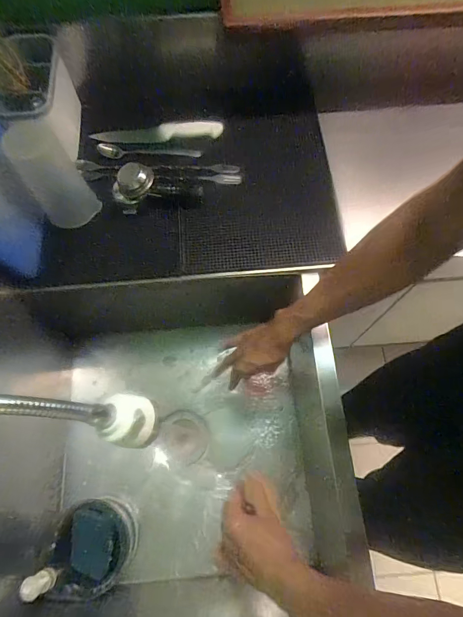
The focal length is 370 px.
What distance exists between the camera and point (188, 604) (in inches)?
24.94

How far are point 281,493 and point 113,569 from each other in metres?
0.338

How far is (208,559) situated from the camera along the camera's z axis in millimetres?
722

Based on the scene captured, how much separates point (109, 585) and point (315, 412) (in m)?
0.496

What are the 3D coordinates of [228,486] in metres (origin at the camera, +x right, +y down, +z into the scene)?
(-0.006, 0.370, 0.768)

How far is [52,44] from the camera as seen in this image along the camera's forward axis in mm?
693

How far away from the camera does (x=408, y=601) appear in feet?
1.224

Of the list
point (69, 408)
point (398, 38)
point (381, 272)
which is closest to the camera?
point (69, 408)

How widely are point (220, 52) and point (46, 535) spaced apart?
39.53 inches

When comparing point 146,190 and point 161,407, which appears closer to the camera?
point 146,190

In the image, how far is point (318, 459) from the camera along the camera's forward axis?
2.526ft

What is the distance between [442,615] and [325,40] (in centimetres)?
79.1

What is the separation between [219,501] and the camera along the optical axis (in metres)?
0.758

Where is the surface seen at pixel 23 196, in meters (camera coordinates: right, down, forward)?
(-0.356, -0.191, 0.632)

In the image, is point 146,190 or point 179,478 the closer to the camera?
point 146,190

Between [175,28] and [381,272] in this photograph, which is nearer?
[381,272]

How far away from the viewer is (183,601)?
637 mm

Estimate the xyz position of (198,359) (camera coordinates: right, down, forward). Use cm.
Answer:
(-7.8, 11.7, 85.7)

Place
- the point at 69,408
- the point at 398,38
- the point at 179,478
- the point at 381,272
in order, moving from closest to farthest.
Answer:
1. the point at 69,408
2. the point at 381,272
3. the point at 398,38
4. the point at 179,478

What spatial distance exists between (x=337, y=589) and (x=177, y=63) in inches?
36.37

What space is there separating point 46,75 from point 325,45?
50.3cm

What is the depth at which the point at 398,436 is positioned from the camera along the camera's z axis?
0.730 meters

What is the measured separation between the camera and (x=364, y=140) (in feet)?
2.409
